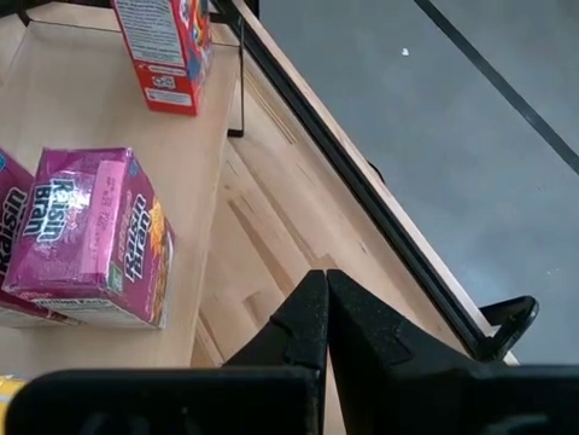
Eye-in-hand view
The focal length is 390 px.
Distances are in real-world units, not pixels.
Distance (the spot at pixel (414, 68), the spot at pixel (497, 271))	0.95 m
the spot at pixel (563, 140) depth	1.67 m
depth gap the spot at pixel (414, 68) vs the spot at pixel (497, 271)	0.35 m
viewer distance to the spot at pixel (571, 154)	1.65 m
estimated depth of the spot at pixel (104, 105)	0.34 m
